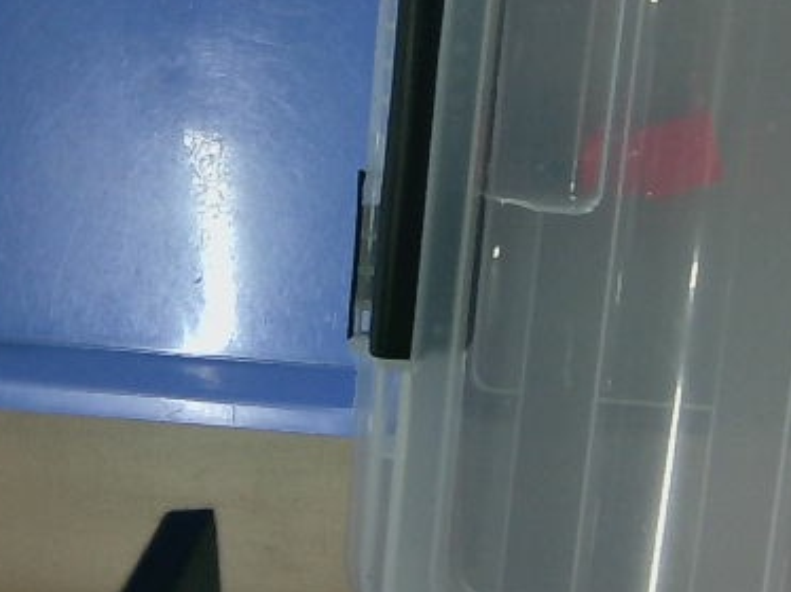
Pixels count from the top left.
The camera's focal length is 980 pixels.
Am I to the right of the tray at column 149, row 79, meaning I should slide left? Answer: Yes
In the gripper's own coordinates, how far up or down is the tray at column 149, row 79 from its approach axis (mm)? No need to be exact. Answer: Up by 66 mm
